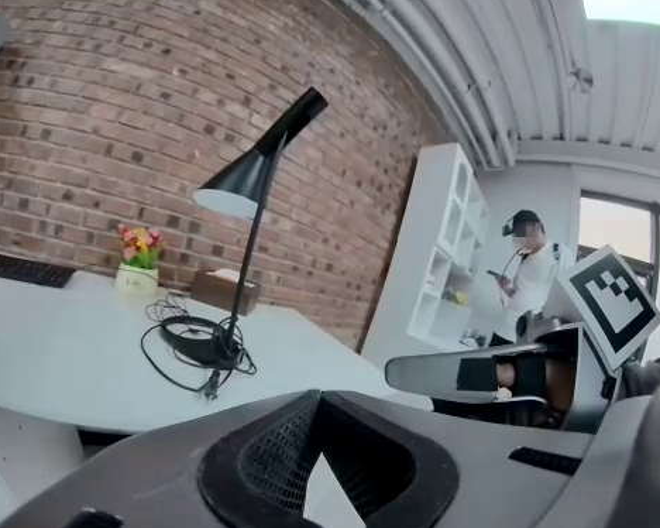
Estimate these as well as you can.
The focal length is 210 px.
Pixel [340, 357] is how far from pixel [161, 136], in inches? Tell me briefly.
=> The distance of pixel [161, 136] from pixel [340, 357] is about 35.4 inches.
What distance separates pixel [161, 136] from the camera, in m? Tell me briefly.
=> The depth of pixel [161, 136] is 0.542 meters.
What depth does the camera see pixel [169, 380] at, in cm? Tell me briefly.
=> Relative to the camera, pixel [169, 380] sits at a depth of 23.2 centimeters.
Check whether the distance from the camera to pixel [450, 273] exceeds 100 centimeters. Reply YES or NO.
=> YES
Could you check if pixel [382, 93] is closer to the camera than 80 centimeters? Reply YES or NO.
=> NO
